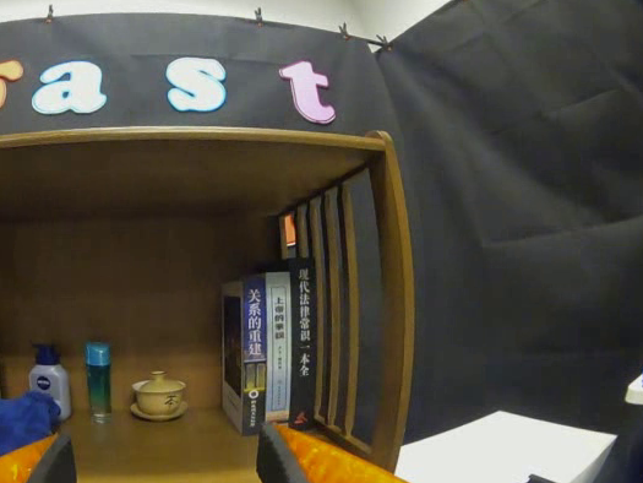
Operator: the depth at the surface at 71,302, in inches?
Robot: Around 22.2 in.
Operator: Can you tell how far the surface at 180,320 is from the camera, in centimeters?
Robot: 64.6 cm.
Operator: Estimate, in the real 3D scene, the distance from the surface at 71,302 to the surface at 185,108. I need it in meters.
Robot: Roughly 0.924 m in a straight line.
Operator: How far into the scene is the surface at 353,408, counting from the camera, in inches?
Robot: Its depth is about 18.2 in.
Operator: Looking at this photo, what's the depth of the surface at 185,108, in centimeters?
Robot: Estimated at 123.3 cm.
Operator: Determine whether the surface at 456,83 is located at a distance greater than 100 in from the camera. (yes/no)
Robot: No.
